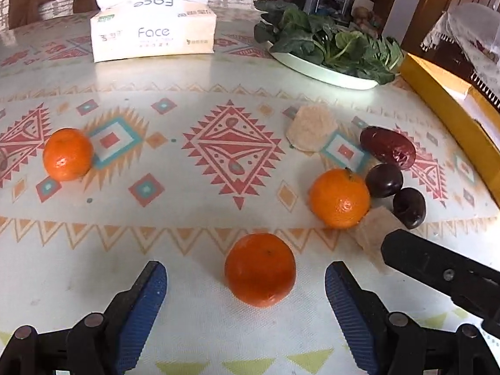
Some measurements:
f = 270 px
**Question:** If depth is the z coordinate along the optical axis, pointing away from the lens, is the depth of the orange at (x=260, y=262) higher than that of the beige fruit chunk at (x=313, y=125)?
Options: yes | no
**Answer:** no

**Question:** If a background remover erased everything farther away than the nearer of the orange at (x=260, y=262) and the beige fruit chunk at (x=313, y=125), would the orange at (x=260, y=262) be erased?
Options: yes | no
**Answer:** no

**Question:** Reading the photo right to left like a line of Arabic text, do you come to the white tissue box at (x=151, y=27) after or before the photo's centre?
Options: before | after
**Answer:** after

